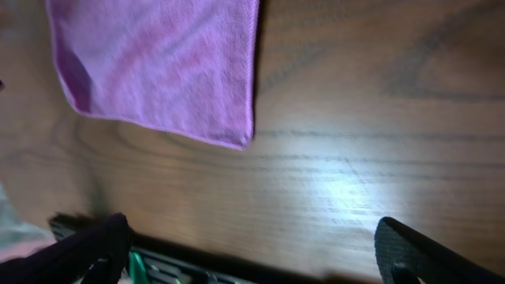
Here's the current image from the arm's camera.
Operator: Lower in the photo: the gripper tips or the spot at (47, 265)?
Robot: the spot at (47, 265)
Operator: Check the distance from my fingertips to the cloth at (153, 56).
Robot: 22.3cm
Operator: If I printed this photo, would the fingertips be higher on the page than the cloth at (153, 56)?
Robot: no
